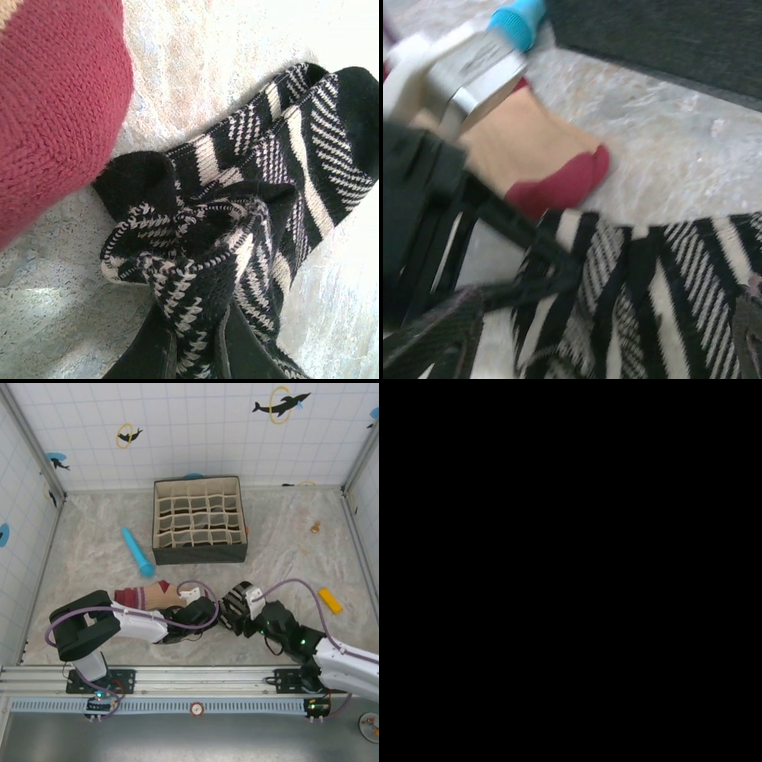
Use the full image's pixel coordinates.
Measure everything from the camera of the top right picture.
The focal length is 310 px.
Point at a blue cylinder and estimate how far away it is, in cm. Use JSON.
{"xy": [519, 13], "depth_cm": 32.5}
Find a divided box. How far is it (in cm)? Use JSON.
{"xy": [699, 48], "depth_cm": 24.5}
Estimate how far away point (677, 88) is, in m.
0.281
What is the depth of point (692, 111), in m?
0.260
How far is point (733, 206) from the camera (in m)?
0.201
